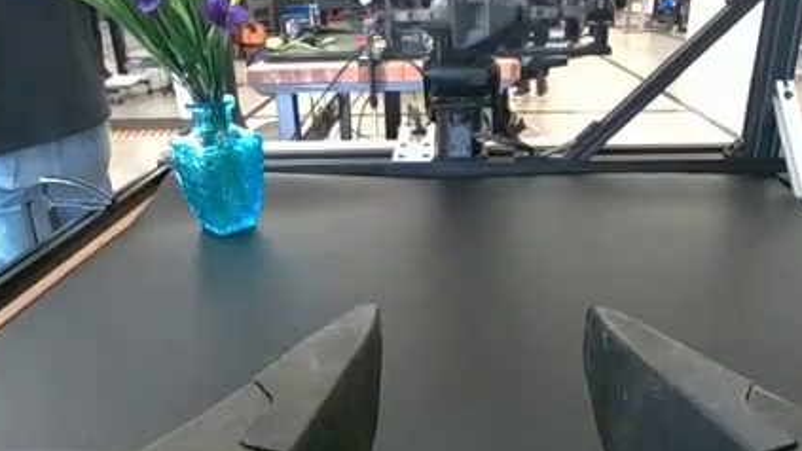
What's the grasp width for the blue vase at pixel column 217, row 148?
About 8 centimeters across.
